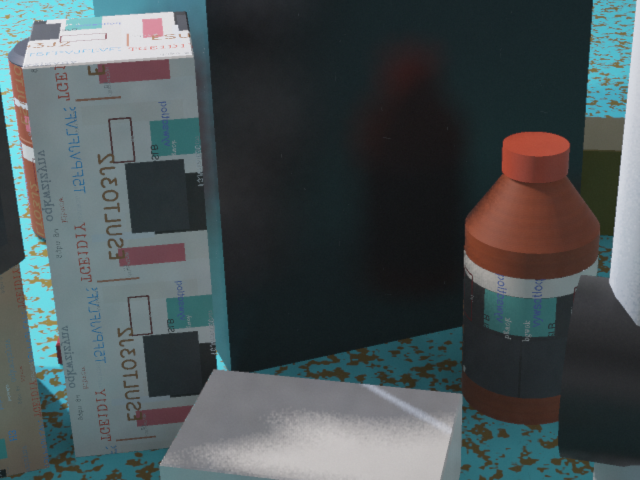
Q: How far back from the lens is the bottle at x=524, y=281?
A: 57.6 centimetres
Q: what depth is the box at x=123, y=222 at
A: 54.7 centimetres
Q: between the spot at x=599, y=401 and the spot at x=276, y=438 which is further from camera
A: The spot at x=276, y=438
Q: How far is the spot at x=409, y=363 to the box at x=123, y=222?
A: 18.9 centimetres
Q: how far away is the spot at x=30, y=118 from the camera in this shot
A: 52.1 centimetres
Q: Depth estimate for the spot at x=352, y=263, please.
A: 65.4 centimetres
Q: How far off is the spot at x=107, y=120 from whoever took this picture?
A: 52.6 centimetres
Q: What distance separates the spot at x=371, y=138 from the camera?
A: 62.8 centimetres
